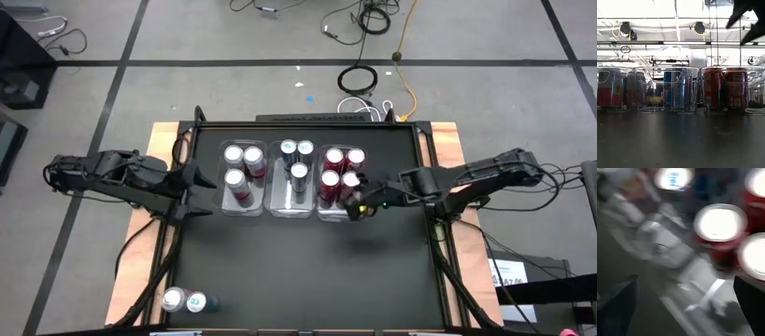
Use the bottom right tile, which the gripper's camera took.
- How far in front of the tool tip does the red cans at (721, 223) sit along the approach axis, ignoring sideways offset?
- Estimated 8.9cm.
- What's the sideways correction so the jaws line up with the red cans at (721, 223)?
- Roughly 5.0cm to the right.
